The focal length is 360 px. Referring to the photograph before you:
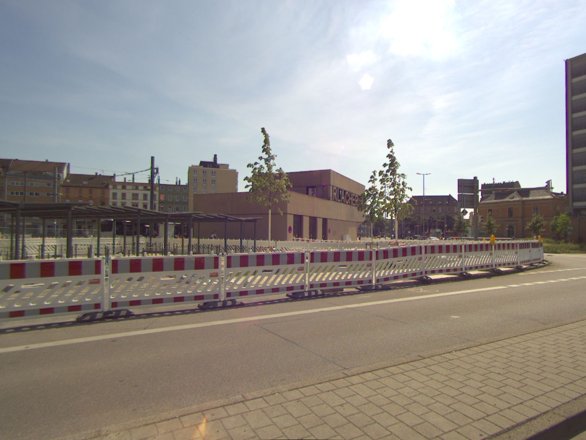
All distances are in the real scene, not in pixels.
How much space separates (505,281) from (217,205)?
23.1 meters

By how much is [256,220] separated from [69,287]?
17672 millimetres

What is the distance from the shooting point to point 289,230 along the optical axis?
27455 mm

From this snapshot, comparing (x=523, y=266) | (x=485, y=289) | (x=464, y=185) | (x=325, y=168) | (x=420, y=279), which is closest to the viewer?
(x=485, y=289)

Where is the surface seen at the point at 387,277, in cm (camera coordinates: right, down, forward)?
(272, 158, 1028)

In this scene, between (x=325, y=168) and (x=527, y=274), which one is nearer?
(x=527, y=274)

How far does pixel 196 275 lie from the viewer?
11749 mm

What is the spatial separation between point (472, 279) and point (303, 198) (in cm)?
1991

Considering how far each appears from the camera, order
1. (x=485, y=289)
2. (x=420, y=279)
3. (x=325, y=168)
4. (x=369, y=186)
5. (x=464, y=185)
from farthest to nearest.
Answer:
(x=325, y=168) > (x=464, y=185) > (x=369, y=186) > (x=420, y=279) > (x=485, y=289)

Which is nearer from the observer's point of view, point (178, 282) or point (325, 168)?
point (178, 282)

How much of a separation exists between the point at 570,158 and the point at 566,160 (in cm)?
76

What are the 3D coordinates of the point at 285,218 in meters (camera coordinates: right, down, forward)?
(-0.58, -0.09, 27.10)

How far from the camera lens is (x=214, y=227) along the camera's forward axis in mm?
29935

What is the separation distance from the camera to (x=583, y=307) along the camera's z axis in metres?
6.52

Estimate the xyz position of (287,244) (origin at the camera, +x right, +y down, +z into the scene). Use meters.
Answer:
(-0.35, 1.57, 23.79)

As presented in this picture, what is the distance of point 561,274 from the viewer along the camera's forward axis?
12.1 meters

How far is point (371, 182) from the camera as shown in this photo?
23.5 meters

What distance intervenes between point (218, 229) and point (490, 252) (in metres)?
21.1

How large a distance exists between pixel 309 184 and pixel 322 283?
2789 centimetres

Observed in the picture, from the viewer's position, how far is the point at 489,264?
1342 cm

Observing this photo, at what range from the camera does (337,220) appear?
123 ft

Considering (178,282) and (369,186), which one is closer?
(178,282)

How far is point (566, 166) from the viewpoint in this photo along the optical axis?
75.3 metres
